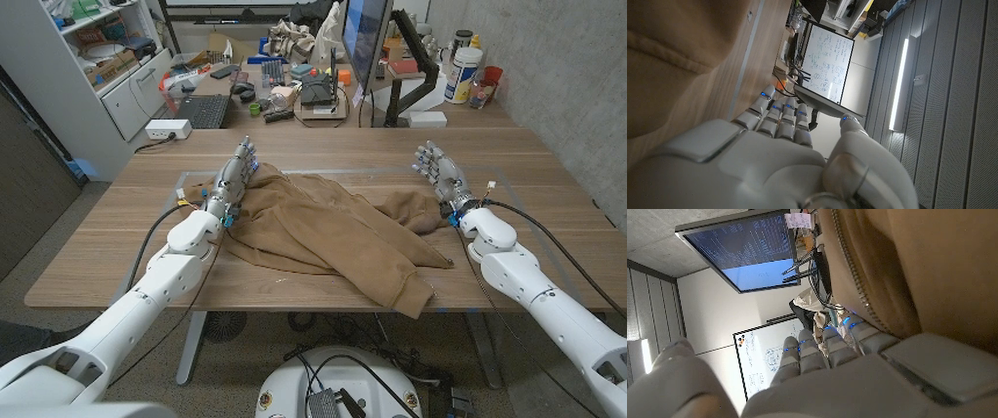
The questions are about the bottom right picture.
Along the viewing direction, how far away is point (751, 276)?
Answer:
Roughly 102.5cm.
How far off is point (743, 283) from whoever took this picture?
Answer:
109.1cm.
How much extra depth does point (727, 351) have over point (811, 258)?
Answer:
155.3cm behind.
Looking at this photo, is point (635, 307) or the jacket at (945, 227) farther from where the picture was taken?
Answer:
Point (635, 307), by depth.
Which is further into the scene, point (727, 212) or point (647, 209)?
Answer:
Farther: point (727, 212)
